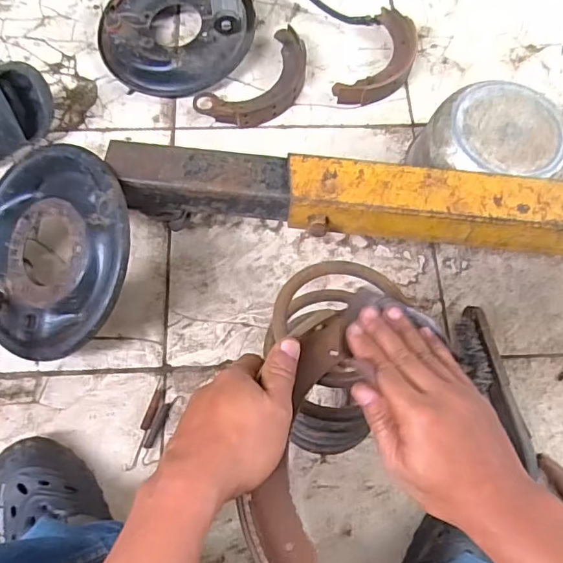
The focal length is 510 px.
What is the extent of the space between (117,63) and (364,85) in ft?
1.36

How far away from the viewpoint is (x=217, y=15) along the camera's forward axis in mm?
823

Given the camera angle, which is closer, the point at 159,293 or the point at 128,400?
the point at 128,400

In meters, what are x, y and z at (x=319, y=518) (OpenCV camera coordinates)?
(0.047, 0.295, 0.639)

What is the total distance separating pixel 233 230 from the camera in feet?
2.55

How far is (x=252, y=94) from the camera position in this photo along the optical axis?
883 mm

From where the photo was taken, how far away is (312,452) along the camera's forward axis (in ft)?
2.19

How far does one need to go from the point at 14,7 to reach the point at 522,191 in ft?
2.97

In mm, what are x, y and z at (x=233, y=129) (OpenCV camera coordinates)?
(-78, -247, 836)

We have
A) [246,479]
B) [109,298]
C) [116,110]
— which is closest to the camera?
[246,479]

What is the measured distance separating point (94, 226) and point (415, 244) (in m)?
0.46

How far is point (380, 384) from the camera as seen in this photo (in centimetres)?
35.0

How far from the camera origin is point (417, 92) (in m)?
0.89

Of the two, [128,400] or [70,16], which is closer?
[128,400]

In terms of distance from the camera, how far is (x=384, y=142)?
0.85 metres

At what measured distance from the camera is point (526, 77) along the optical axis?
2.961 feet

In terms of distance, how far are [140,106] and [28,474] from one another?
0.58m

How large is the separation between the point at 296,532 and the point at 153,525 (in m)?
0.11

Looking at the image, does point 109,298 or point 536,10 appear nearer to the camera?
point 109,298

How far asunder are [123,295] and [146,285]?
3.5cm

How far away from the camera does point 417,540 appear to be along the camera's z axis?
24.58 inches

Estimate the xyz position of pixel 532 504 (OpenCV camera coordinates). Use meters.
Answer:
(0.150, 0.134, 0.308)

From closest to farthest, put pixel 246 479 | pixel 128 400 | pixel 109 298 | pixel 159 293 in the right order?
pixel 246 479 → pixel 109 298 → pixel 128 400 → pixel 159 293
